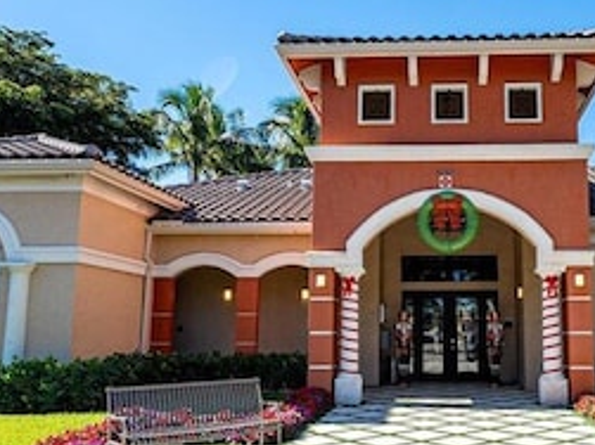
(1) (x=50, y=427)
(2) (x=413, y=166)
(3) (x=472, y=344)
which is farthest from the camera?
(3) (x=472, y=344)

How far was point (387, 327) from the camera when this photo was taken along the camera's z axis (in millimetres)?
16531

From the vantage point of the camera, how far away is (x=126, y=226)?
52.2 ft

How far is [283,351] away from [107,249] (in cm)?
515

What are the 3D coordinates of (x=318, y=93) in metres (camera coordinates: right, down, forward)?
(0.63, -2.97, 15.08)

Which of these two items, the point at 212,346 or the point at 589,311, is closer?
the point at 589,311

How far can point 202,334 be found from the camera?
59.7 ft

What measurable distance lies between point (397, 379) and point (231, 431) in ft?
27.4

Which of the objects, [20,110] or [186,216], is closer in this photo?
[186,216]

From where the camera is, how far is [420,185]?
13484mm

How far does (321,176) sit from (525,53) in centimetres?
505

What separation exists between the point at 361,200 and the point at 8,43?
24137mm

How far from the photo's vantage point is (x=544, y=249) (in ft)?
41.6

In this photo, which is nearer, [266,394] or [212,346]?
[266,394]

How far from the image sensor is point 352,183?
13.8 metres

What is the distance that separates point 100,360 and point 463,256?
896 centimetres

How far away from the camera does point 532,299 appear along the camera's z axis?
1452cm

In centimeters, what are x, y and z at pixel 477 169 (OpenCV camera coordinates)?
(392, -114, 1326)

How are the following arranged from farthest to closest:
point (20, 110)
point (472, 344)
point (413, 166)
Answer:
point (20, 110), point (472, 344), point (413, 166)

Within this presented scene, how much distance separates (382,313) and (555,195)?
564cm

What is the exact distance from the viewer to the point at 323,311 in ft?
44.6

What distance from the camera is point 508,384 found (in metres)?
15.9

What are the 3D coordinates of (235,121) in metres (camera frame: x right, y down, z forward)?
(-2.79, -5.15, 34.52)
